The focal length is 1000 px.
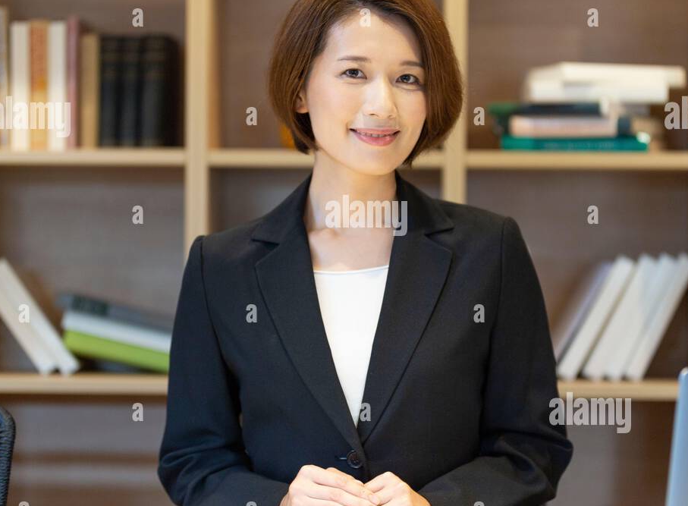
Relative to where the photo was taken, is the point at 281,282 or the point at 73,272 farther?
the point at 73,272

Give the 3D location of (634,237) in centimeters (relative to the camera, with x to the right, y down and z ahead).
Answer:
(83, -4, 284)

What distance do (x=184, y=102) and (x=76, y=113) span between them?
0.31 meters

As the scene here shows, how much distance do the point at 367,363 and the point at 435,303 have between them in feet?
0.48

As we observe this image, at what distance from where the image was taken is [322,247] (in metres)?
1.70

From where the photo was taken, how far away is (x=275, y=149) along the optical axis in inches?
112

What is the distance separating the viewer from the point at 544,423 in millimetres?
1619

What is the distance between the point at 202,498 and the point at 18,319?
1362 mm

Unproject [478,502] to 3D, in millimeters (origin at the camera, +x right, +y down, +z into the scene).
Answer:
(201, 374, 1491)

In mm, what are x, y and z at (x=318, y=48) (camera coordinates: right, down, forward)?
(-40, -329, 1604)

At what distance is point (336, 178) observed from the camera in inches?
65.7

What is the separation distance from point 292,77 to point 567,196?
1.43m

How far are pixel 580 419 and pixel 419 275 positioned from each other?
124cm

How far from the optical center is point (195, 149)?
8.49ft

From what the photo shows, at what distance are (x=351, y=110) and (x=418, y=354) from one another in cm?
40

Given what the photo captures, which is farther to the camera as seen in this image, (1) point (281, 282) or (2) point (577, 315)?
(2) point (577, 315)

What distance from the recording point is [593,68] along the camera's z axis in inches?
102

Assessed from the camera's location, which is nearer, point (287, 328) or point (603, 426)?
point (287, 328)

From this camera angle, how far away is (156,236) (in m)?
2.92

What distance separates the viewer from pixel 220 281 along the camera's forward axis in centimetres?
168

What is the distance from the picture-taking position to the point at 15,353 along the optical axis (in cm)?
292
